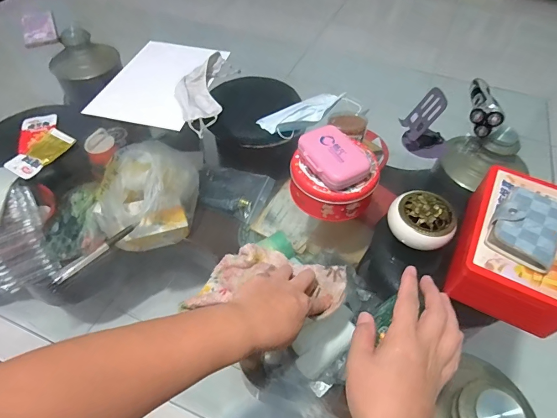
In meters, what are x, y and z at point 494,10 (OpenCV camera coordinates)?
(1.358, -1.248, 2.256)

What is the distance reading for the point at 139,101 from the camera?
78.5 cm

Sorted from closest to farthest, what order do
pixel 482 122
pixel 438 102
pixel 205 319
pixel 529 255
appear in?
pixel 205 319 → pixel 529 255 → pixel 438 102 → pixel 482 122

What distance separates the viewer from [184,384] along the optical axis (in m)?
0.29

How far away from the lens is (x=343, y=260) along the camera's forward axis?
629 mm

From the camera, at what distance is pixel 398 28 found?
2.46 metres

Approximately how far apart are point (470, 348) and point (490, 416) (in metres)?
0.74

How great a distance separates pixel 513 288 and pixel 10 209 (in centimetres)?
79.5

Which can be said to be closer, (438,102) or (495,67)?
(438,102)

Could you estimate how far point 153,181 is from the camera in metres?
0.65

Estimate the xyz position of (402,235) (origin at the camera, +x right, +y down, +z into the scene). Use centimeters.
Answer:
(17.5, 3.7, 50.8)

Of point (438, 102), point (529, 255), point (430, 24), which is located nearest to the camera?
point (529, 255)

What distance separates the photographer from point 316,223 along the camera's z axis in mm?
747

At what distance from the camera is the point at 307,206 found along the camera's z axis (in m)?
0.55

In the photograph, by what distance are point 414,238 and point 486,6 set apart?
243.6cm

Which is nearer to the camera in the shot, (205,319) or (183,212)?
(205,319)

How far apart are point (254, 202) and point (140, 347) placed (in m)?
0.52

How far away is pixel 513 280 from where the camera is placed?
1.357 ft

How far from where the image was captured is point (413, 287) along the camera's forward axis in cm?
32.4

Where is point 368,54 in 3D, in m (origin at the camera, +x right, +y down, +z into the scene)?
(0.456, -0.779, 1.808)

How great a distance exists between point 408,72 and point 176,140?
1316mm

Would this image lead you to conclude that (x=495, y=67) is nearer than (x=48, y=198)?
No

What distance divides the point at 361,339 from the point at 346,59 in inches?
66.39
